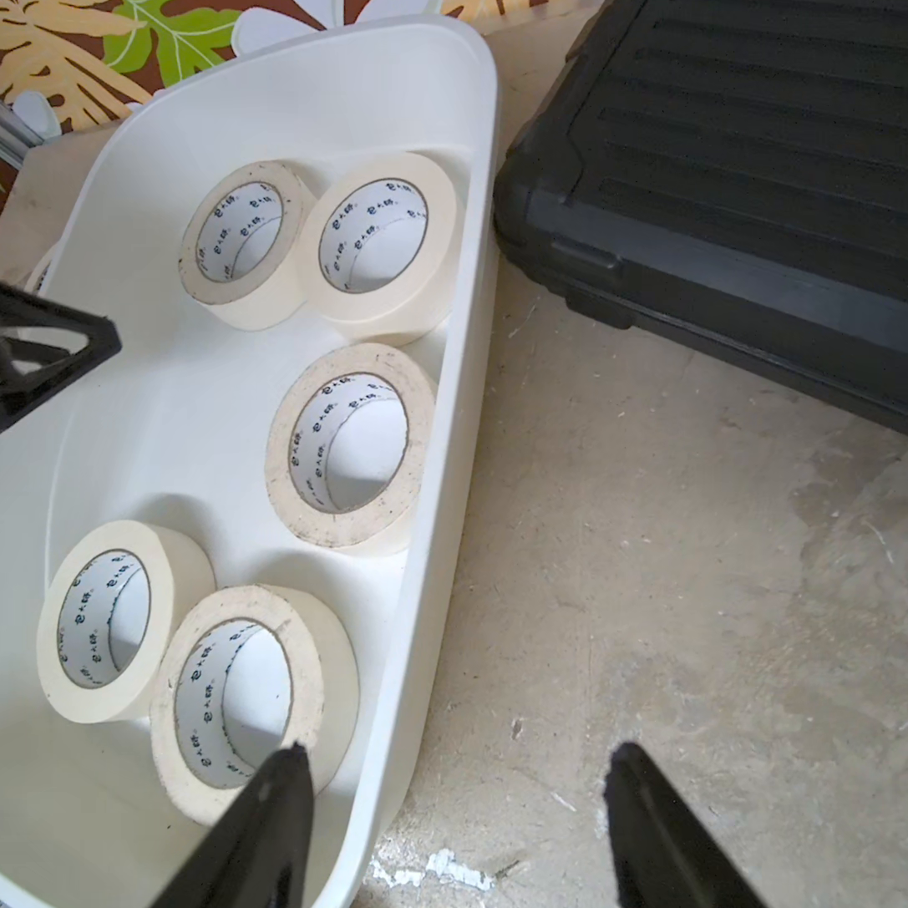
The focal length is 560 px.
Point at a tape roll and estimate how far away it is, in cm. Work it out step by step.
Location: (212, 753)
Opposite edges: (151, 726), (355, 666)
Size in the image = sqrt((355 - 151)^2 + (726 - 666)^2) = 213 px
True size ≈ 12.2 cm
Depth = focal length * true size / size in the image = 560 * 12.2 / 213 = 32.1 cm
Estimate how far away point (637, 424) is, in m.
0.31
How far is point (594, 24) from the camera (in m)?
0.29
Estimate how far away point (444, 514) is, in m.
0.25
